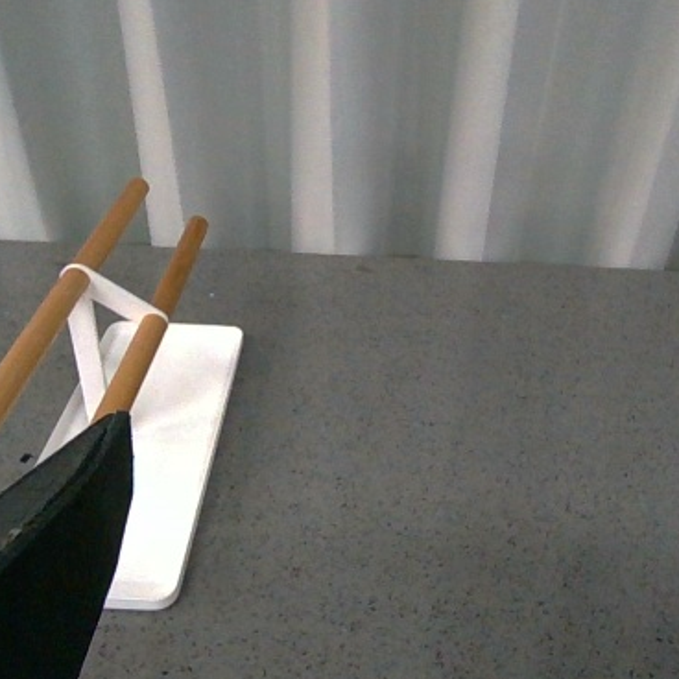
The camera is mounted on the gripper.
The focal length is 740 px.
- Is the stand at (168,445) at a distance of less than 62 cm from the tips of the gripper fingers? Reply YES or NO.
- YES
